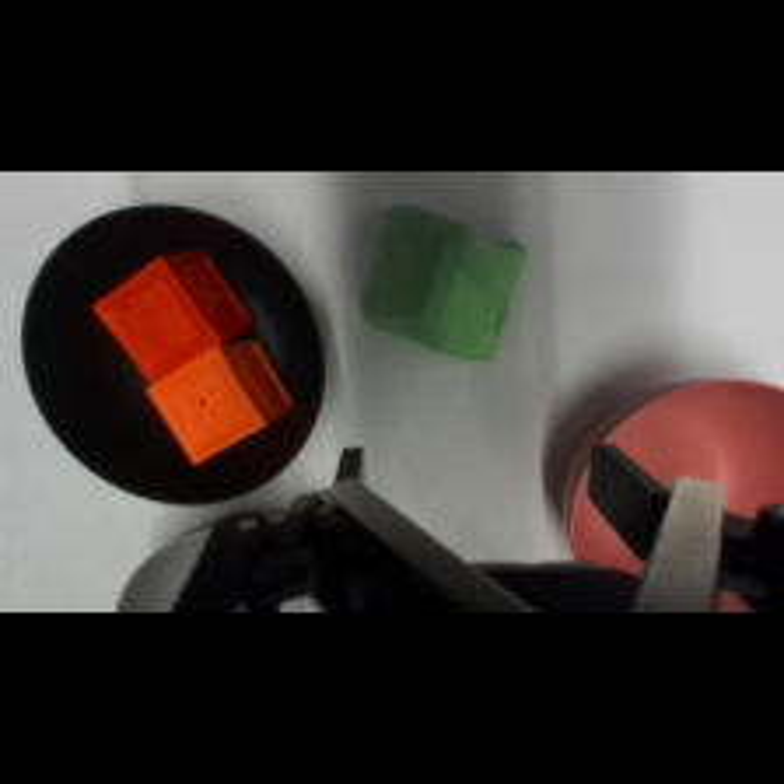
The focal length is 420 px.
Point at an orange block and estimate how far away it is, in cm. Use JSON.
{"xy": [176, 309], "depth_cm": 24.0}
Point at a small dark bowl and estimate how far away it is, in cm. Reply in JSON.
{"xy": [82, 383], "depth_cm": 26.6}
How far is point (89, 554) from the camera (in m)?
0.33
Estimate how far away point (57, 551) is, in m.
0.33
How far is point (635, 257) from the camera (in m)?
0.29
